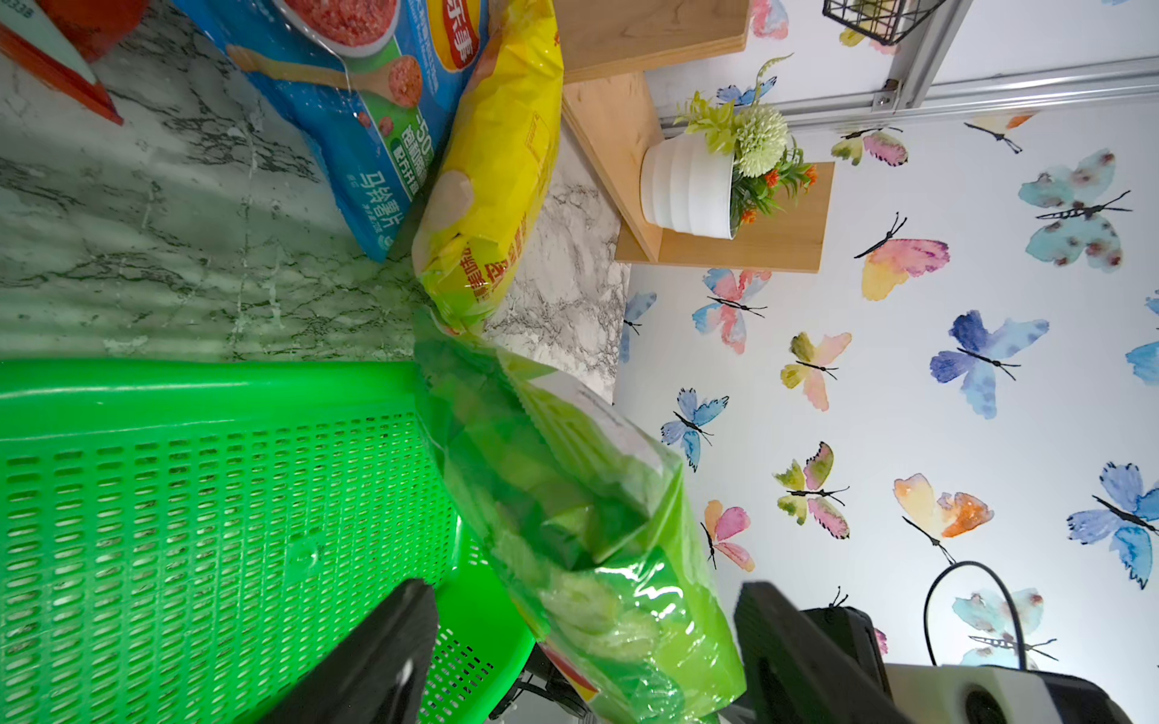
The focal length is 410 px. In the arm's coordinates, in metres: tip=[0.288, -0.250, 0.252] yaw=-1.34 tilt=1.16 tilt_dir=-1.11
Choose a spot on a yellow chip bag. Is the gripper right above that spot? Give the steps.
Yellow chip bag: pixel (489, 192)
Going straight down, the gripper lands at: (131, 432)
Gap right in the picture ≈ 0.143 m
Gap up in the picture ≈ 0.106 m
Picture right, in the arm's axes = (cos(yaw), sin(yaw)) = (cos(-1.34), sin(-1.34)) = (0.229, -0.973)
Picture up, in the arm's axes = (-sin(yaw), cos(yaw)) = (0.973, 0.229)
Move = gap right · picture right + gap up · picture up = 0.143 · (0.229, -0.973) + 0.106 · (0.973, 0.229) = (0.136, -0.115) m
Target = tip + move = (0.288, -0.250) + (0.136, -0.115) = (0.424, -0.365) m
Length of the move = √(0.136² + (-0.115)²) = 0.178 m
Lined up (within 0.02 m)? 0.178 ≥ 0.02, so no
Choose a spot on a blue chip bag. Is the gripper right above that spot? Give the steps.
Blue chip bag: pixel (360, 69)
Going straight down, the gripper lands at: (131, 432)
Gap right in the picture ≈ 0.080 m
Gap up in the picture ≈ 0.150 m
Picture right, in the arm's axes = (cos(yaw), sin(yaw)) = (cos(-1.34), sin(-1.34)) = (0.229, -0.973)
Picture up, in the arm's axes = (-sin(yaw), cos(yaw)) = (0.973, 0.229)
Move = gap right · picture right + gap up · picture up = 0.080 · (0.229, -0.973) + 0.150 · (0.973, 0.229) = (0.164, -0.043) m
Target = tip + move = (0.288, -0.250) + (0.164, -0.043) = (0.452, -0.293) m
Length of the move = √(0.164² + (-0.043)²) = 0.170 m
Lined up (within 0.02 m)? 0.170 ≥ 0.02, so no
